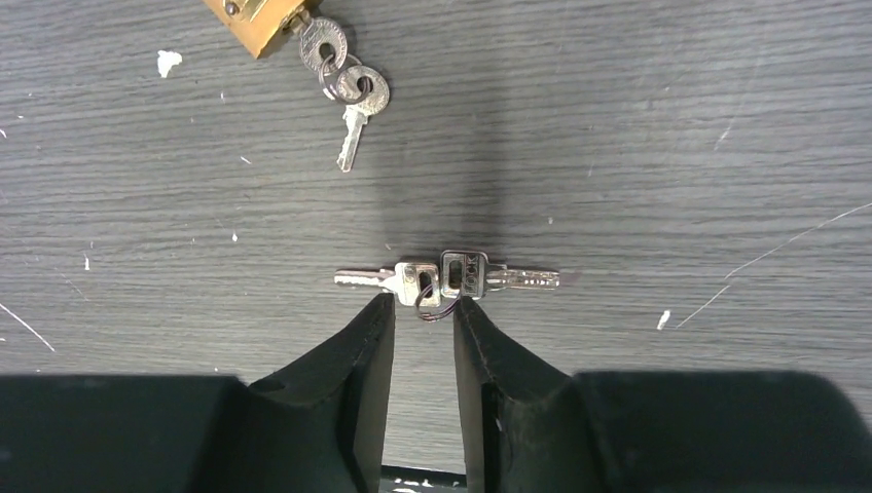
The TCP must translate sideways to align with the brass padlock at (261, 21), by 4.2 cm to the left.
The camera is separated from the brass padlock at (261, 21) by 11.8 cm.
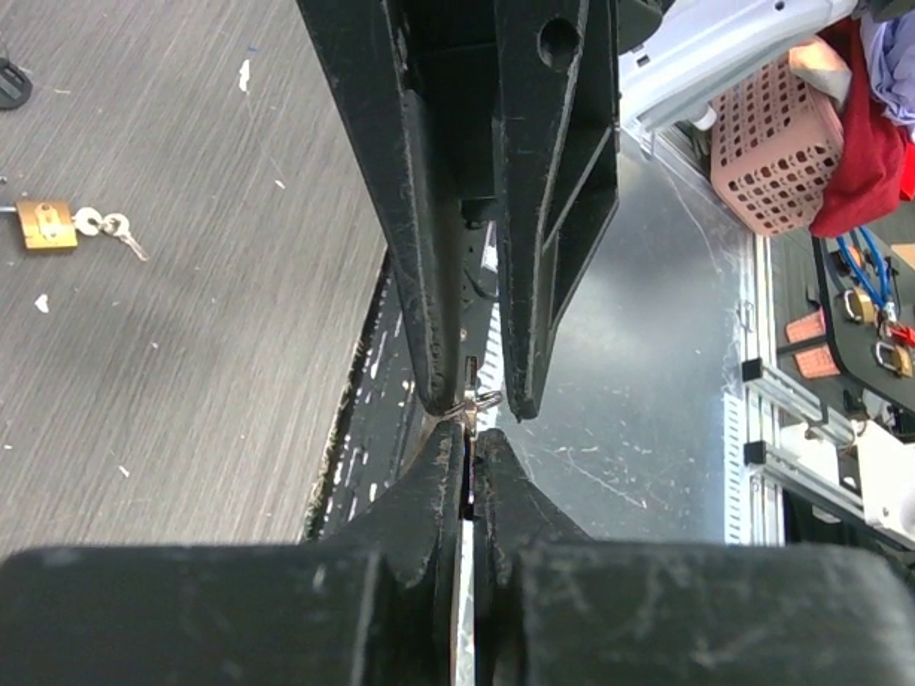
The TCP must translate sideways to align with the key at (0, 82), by 27.4 cm to the left.
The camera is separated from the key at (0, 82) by 37.4 cm.
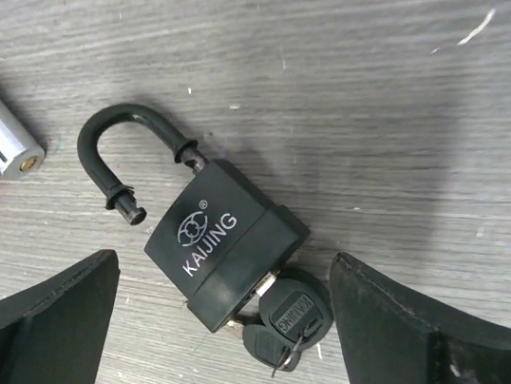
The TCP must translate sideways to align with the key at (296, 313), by 2.9 cm to the right.
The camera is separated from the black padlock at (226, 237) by 15.7 cm.
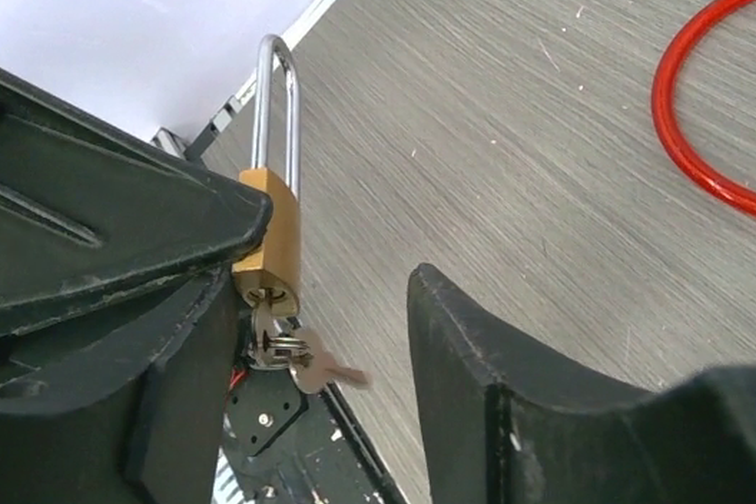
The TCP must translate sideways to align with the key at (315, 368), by 0.1 cm to the left.
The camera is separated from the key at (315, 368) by 15.2 cm.
